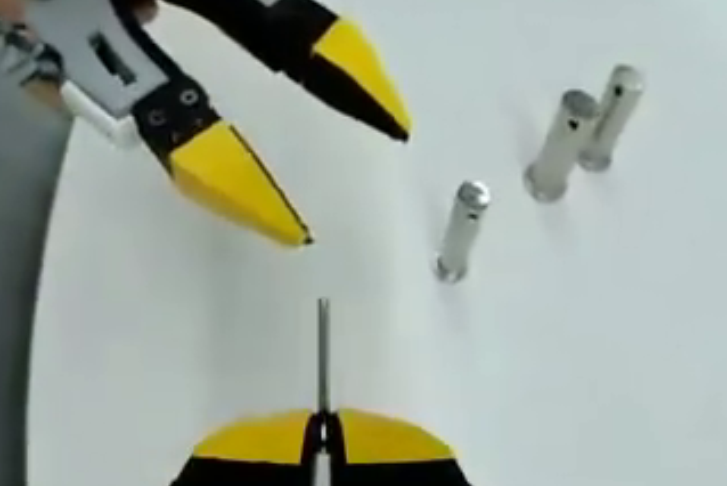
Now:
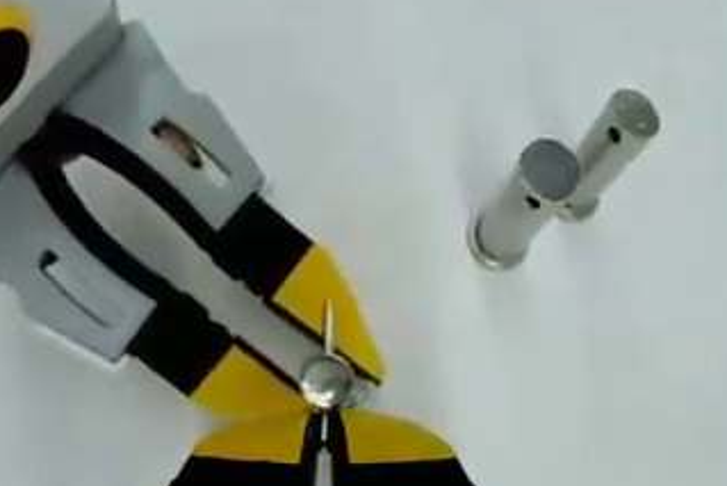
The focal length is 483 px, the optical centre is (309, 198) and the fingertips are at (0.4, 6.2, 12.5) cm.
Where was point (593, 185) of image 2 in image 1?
[609, 137]
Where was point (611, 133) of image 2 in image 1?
[617, 90]
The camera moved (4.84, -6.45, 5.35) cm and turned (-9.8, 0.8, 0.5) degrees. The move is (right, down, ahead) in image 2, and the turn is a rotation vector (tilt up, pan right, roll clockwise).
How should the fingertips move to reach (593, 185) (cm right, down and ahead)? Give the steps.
Same point in image 1: (609, 137)
Lens distortion: too large to triangulate
Depth ~ 15.9 cm
Right of the camera ~ 10.7 cm
Down from the camera ~ -0.5 cm
From the fingertips = (right, down, depth) - fingertips = (10.7, -0.5, 15.9) - (0.4, 6.2, 12.5) = (10.3, -6.7, 3.4) cm
Between the fingers? no
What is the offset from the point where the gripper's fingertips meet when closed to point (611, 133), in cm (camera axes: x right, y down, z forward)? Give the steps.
Same point in image 1: (617, 90)
Lens distortion: too large to triangulate
Depth ~ 13.3 cm
Right of the camera ~ 9.8 cm
Down from the camera ~ -2.1 cm
From the fingertips = (right, down, depth) - fingertips = (9.8, -2.1, 13.3) - (0.4, 6.2, 12.5) = (9.4, -8.3, 0.8) cm
Between the fingers? no
